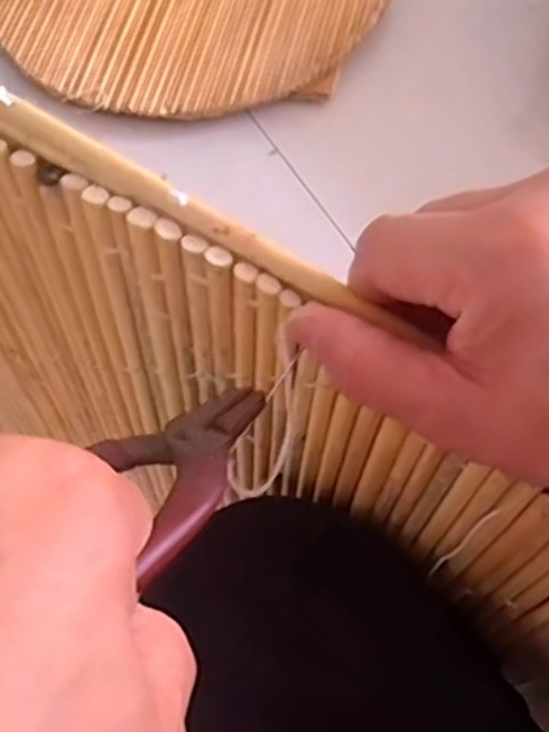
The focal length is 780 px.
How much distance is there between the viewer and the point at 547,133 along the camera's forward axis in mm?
1079

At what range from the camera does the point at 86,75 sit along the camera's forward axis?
1043 mm

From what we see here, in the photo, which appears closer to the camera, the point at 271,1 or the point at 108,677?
the point at 108,677

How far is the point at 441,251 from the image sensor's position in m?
0.19

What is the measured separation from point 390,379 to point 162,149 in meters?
0.87

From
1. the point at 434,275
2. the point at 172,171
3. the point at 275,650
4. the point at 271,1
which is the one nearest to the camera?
the point at 434,275

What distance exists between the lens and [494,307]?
0.18m

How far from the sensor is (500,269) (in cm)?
18.0

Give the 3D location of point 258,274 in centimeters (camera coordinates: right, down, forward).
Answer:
(-0.5, -2.7, 23.1)

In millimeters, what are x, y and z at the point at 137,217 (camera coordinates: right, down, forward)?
(-41, -44, 234)

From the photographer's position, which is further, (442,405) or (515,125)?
(515,125)

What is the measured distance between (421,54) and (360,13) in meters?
0.10

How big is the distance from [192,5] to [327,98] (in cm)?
24.6

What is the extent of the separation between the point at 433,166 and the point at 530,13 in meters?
0.31

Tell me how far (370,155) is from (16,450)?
3.195ft

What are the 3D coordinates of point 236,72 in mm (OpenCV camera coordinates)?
(-49, -384, 1036)

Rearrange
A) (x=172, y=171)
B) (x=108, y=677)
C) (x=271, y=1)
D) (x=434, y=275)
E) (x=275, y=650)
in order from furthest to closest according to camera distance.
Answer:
1. (x=271, y=1)
2. (x=172, y=171)
3. (x=275, y=650)
4. (x=434, y=275)
5. (x=108, y=677)

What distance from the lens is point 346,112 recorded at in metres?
1.05

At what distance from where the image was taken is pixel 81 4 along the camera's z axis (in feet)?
3.64

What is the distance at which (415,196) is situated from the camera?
101.9cm

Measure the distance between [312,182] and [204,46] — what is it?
0.25 meters

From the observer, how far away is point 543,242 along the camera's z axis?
17.5 centimetres

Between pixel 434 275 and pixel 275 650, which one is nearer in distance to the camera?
pixel 434 275
